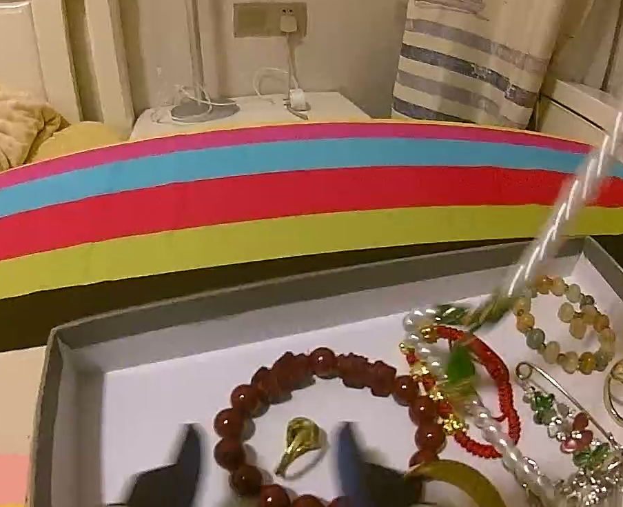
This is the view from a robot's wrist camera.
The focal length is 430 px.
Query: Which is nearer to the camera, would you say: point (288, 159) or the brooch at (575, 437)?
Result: the brooch at (575, 437)
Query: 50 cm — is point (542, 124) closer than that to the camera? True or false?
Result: false
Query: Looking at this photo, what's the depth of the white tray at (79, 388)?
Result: about 14.8 cm
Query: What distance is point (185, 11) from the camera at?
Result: about 86.5 cm
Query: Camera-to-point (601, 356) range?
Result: about 17.6 cm
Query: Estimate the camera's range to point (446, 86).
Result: about 76.9 cm
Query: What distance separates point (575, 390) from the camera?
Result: about 16.7 cm
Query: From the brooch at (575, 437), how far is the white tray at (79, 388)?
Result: about 20.8 cm
